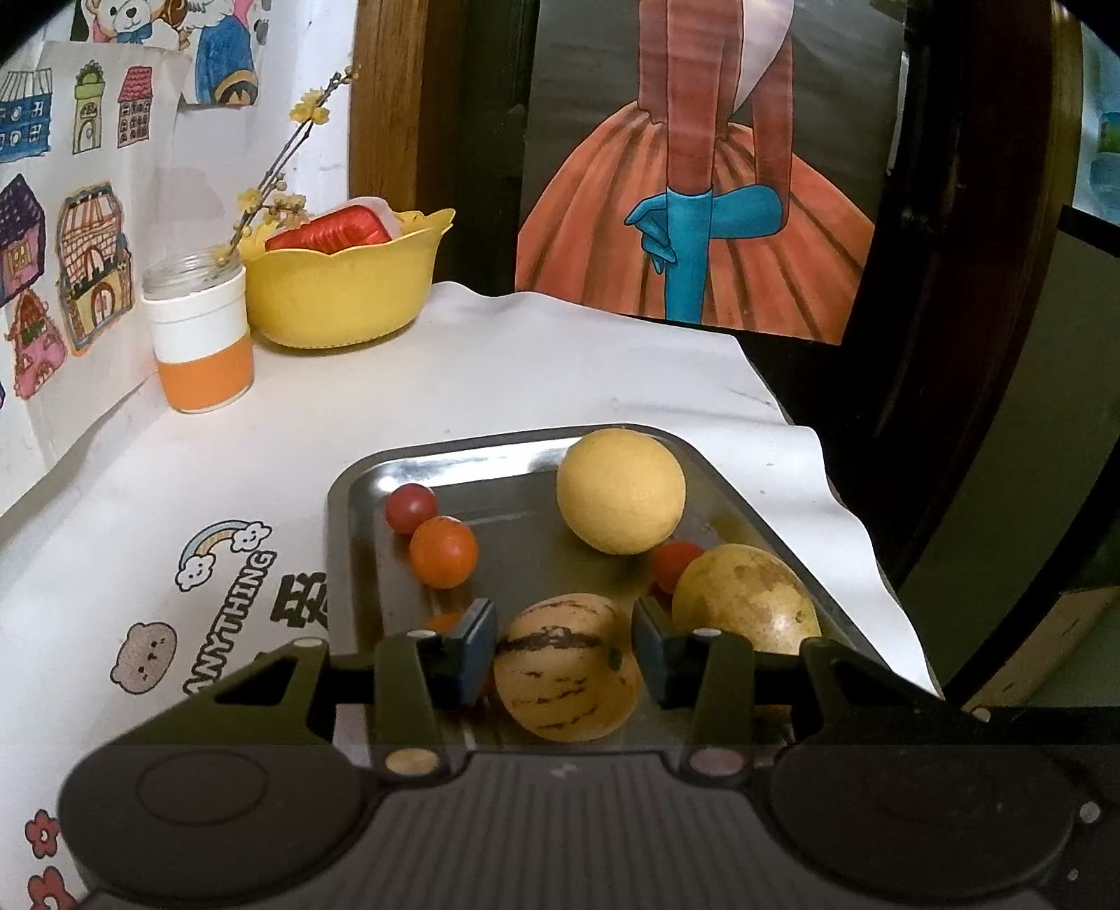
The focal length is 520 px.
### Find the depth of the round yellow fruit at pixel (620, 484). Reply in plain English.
Along the camera's viewing axis, the round yellow fruit at pixel (620, 484) is 21.7 centimeters out.

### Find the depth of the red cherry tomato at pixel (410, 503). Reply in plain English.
Along the camera's viewing axis, the red cherry tomato at pixel (410, 503) is 23.3 centimeters out.

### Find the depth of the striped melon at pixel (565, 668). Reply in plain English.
Along the camera's viewing axis, the striped melon at pixel (565, 668) is 14.2 centimeters out.

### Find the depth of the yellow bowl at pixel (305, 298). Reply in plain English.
Along the camera's viewing axis, the yellow bowl at pixel (305, 298) is 34.0 centimeters out.

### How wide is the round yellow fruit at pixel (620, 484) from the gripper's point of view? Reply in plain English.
A gripper closing on the round yellow fruit at pixel (620, 484) needs an opening of about 5.7 centimeters.

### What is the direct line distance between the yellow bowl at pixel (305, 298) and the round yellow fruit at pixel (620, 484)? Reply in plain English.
In the real scene, the yellow bowl at pixel (305, 298) and the round yellow fruit at pixel (620, 484) are separated by 28.8 centimeters, point to point.

